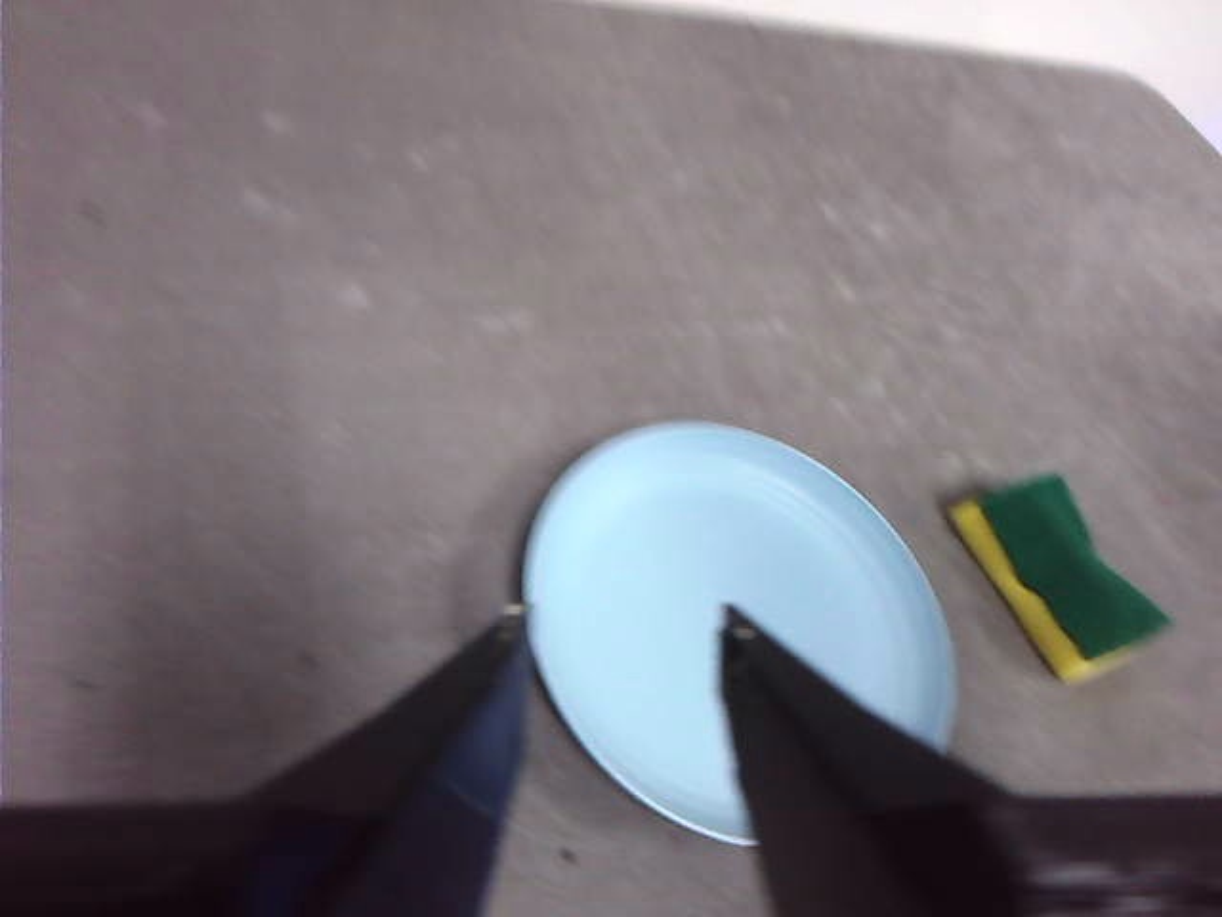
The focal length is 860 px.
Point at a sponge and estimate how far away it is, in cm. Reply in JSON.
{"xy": [1024, 533], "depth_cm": 47.0}
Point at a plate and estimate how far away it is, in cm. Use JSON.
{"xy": [680, 520], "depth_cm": 42.6}
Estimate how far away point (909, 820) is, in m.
0.068
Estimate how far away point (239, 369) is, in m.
0.407
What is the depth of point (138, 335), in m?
0.401
